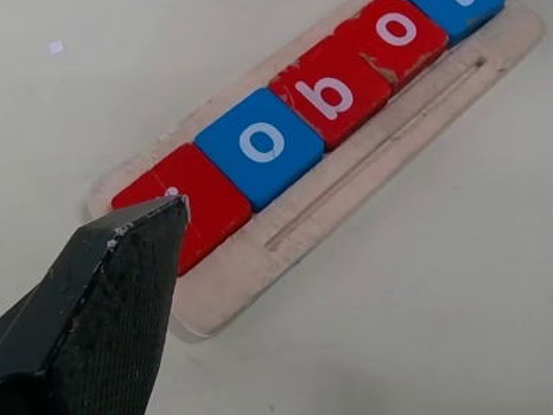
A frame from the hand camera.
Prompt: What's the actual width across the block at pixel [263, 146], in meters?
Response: My estimate is 0.030 m.

